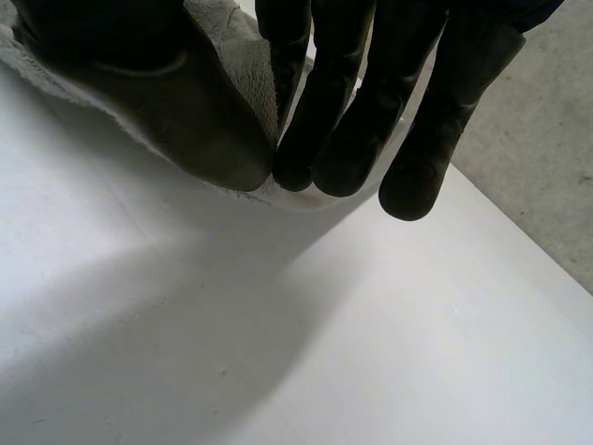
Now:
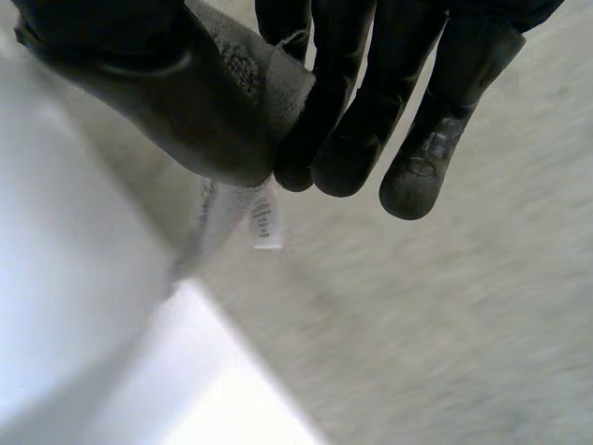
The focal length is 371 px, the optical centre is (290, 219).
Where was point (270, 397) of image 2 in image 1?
[542, 258]
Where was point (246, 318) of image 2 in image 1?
[500, 180]
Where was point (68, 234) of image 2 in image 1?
hidden
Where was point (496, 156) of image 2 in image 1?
out of view
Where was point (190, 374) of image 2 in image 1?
[469, 218]
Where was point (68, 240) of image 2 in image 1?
hidden
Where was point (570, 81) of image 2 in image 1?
out of view
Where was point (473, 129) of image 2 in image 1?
out of view
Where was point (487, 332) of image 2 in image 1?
out of view
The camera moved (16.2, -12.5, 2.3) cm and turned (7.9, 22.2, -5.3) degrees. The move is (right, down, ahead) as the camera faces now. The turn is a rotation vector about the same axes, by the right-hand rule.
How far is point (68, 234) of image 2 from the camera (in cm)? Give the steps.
Same point in image 1: hidden, so can't triangulate
Estimated depth ≈ 49.0 cm
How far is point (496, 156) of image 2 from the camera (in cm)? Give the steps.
Same point in image 1: out of view, so can't triangulate
Estimated depth ≈ 51.5 cm
